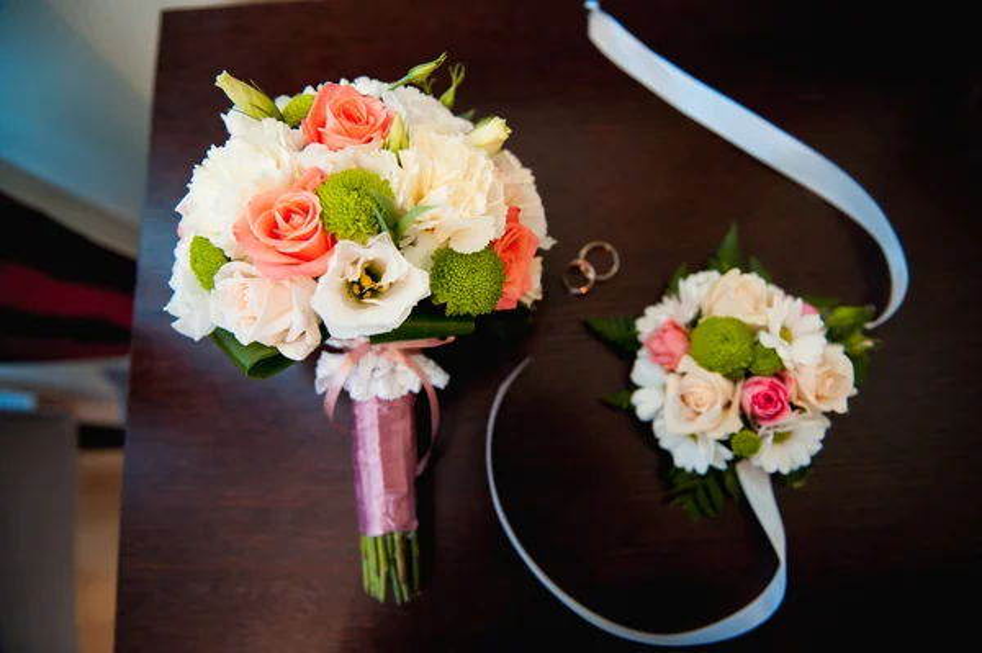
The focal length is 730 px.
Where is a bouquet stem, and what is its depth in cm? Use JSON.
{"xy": [387, 496], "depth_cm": 45.3}
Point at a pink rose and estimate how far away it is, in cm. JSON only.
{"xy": [287, 231], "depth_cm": 32.3}
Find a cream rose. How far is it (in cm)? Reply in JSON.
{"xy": [265, 310], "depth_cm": 33.3}
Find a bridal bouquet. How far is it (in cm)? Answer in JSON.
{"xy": [357, 262], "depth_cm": 33.5}
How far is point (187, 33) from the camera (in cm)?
58.3
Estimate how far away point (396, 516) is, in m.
0.456
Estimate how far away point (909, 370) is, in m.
0.513
